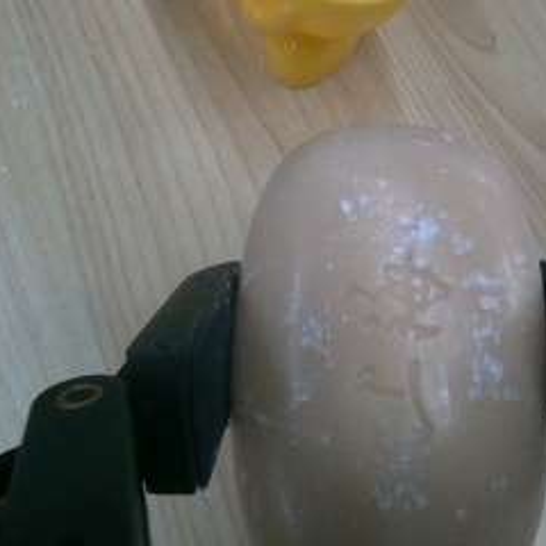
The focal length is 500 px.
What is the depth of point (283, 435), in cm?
6.9
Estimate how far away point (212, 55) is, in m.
0.19
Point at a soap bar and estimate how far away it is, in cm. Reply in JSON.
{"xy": [390, 381], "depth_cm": 6.9}
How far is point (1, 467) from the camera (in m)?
0.06
